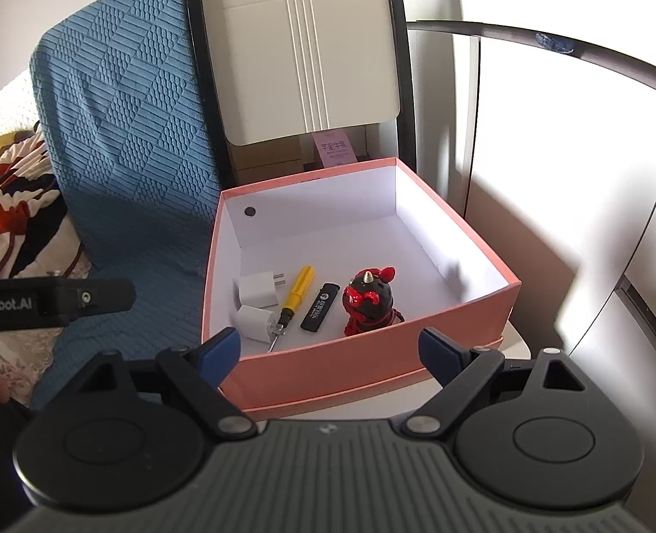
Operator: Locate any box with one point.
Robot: (360,360)
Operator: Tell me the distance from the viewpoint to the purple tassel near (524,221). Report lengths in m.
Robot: no purple tassel visible
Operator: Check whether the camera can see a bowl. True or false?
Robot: false
